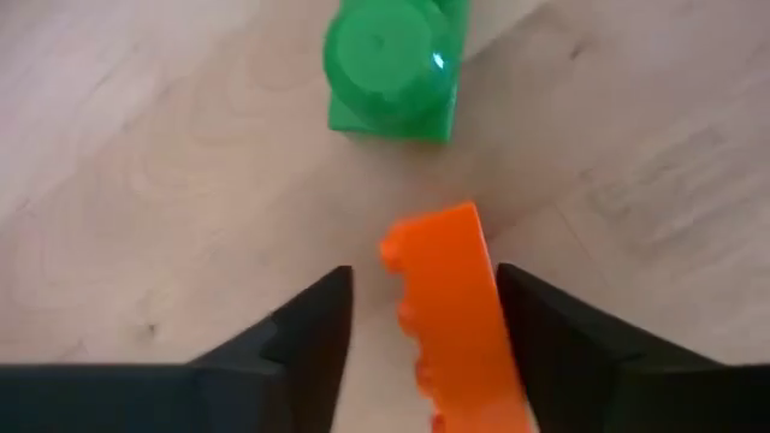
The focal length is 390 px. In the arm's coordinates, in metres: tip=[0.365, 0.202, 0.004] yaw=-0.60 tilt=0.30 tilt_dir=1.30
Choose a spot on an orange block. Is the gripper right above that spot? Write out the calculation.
Orange block: at (451, 316)
Where the gripper would land: (424, 288)
Gap right in the picture ≈ 0.006 m
Gap up in the picture ≈ 0.000 m
Picture right, in the arm's axes = (cos(yaw), sin(yaw)) = (cos(-0.60), sin(-0.60)) = (0.825, -0.565)
Picture up, in the arm's axes = (-sin(yaw), cos(yaw)) = (0.565, 0.825)
Move = gap right * picture right + gap up * picture up = 0.006 * (0.825, -0.565) + 0.000 * (0.565, 0.825) = (0.005, -0.003) m
Target = tip + move = (0.365, 0.202) + (0.005, -0.003) = (0.370, 0.199) m
Distance to move = sqrt(0.005^2 + (-0.003)^2) = 0.006 m
Lined up (within 0.02 m)? 0.006 < 0.02, so yes
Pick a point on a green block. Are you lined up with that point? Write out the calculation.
Green block: at (392, 65)
Where the gripper would land: (424, 288)
Gap right in the picture ≈ -0.006 m
Gap up in the picture ≈ 0.052 m
Picture right, in the arm's axes = (cos(yaw), sin(yaw)) = (cos(-0.60), sin(-0.60)) = (0.825, -0.565)
Picture up, in the arm's axes = (-sin(yaw), cos(yaw)) = (0.565, 0.825)
Move = gap right * picture right + gap up * picture up = -0.006 * (0.825, -0.565) + 0.052 * (0.565, 0.825) = (0.024, 0.046) m
Target = tip + move = (0.365, 0.202) + (0.024, 0.046) = (0.389, 0.248) m
Distance to move = sqrt(0.024^2 + 0.046^2) = 0.052 m
Lined up (within 0.02 m)? 0.052 >= 0.02, so no
